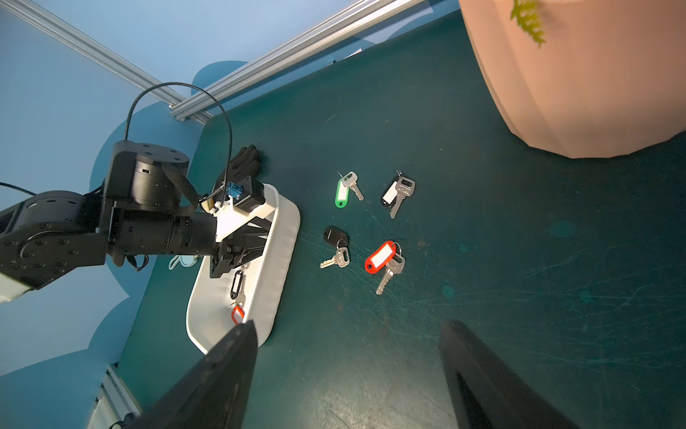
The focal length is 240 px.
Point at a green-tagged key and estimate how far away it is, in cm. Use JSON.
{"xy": [341, 191], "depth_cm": 38.4}
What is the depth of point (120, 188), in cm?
24.8
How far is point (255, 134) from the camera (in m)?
0.609
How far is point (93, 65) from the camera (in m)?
0.636
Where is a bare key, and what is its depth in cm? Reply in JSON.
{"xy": [406, 185], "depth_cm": 32.5}
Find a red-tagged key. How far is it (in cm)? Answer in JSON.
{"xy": [379, 258], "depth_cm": 31.0}
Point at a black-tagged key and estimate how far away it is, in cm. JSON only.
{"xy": [334, 236], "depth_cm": 36.4}
